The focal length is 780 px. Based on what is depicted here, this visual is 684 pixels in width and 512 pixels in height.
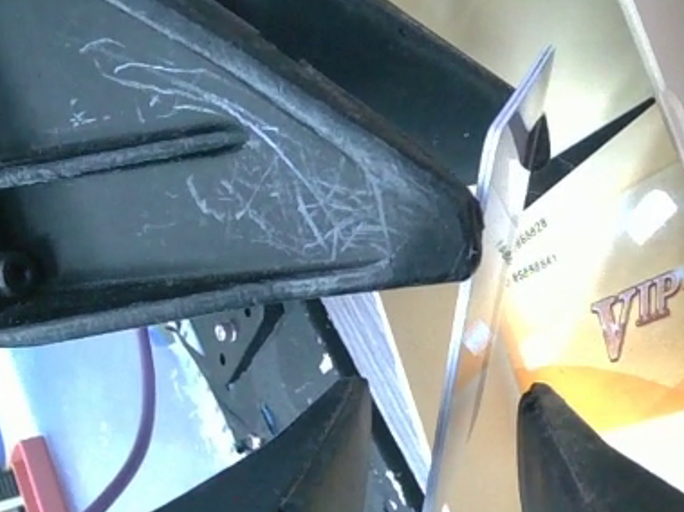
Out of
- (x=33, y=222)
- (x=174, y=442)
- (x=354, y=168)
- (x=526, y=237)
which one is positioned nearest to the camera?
(x=354, y=168)

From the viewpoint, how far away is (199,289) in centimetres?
11.8

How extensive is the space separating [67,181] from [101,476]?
0.511 meters

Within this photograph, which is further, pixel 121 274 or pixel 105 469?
pixel 105 469

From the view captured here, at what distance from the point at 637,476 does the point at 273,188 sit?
0.201 ft

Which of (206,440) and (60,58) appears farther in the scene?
(206,440)

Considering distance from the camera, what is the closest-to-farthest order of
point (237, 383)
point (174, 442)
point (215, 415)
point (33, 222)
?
1. point (33, 222)
2. point (237, 383)
3. point (215, 415)
4. point (174, 442)

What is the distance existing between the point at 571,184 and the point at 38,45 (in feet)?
0.416

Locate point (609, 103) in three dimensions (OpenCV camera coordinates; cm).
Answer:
(6.4, -3.7, 18.3)

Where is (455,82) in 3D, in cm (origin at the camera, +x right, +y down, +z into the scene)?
(2.3, -3.4, 15.3)

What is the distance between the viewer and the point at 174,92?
11.1 centimetres

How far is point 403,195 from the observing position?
104mm

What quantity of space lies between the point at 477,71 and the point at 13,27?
0.080 metres

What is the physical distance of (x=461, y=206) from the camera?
0.103 metres

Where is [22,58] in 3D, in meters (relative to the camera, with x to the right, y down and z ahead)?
(-0.044, -0.027, 0.118)

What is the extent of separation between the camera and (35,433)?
733 millimetres

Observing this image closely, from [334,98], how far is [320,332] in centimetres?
21.7

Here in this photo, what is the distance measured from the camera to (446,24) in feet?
0.738

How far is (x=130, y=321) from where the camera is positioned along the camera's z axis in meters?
0.119

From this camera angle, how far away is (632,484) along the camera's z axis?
0.087 m

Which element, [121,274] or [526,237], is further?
[526,237]

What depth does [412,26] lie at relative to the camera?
0.511 feet

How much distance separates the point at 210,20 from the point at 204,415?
13.10 inches
